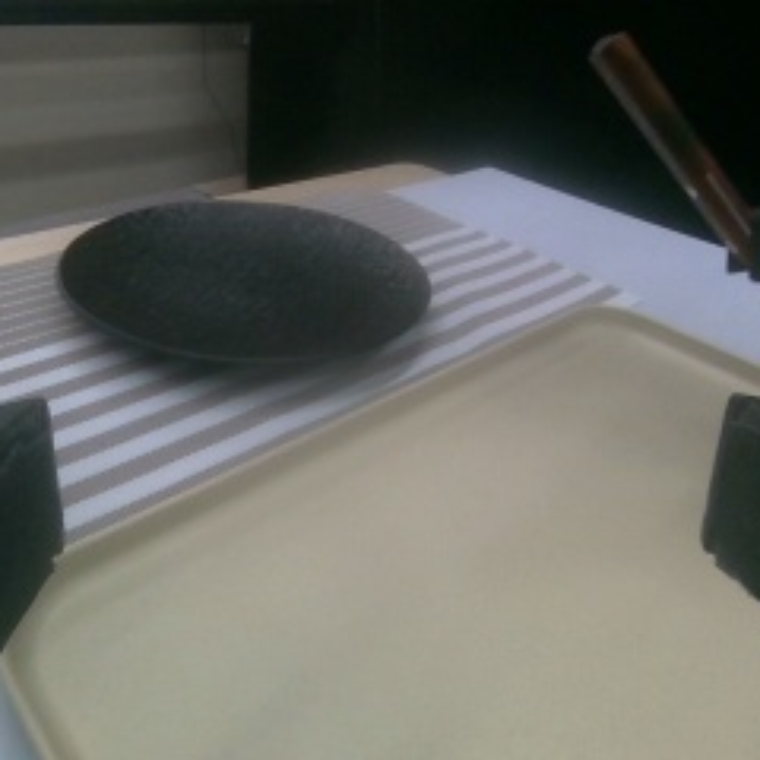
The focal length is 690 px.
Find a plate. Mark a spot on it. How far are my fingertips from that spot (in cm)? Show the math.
Where the fingertips would meet: at (373, 419), depth ≈ 11.2 cm
Plate: at (245, 286), depth ≈ 40.1 cm
Ahead = object depth − fingertip depth = 40.1 − 11.2 = 28.9 cm
Right of the fingertips ≈ -4.7 cm
Down from the fingertips ≈ -6.0 cm
Total distance = √(ahead² + right² + down²) = √(28.9² + (-4.7)² + (-6.0)²) = 29.9 cm
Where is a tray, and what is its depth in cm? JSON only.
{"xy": [463, 524], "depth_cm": 26.3}
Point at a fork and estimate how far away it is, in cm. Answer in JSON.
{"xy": [676, 134], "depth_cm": 23.0}
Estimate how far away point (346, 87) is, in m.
1.459
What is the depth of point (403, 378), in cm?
35.0
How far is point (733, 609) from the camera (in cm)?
23.9
